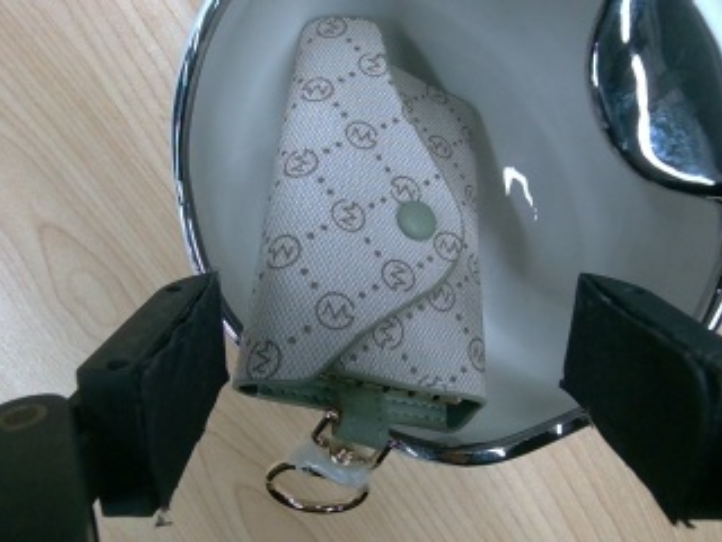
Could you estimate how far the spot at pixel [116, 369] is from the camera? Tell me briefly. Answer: Looks like 6.4cm.
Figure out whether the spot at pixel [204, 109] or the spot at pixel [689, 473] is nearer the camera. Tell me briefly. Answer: the spot at pixel [689, 473]
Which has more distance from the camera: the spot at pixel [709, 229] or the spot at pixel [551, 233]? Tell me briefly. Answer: It's the spot at pixel [551, 233].
